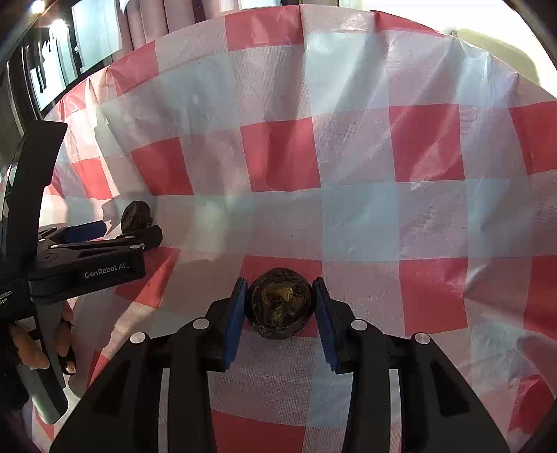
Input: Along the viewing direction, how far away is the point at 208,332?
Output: Around 7 centimetres.
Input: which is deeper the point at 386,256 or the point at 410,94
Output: The point at 386,256.
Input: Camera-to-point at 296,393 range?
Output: I'd say 9 centimetres.
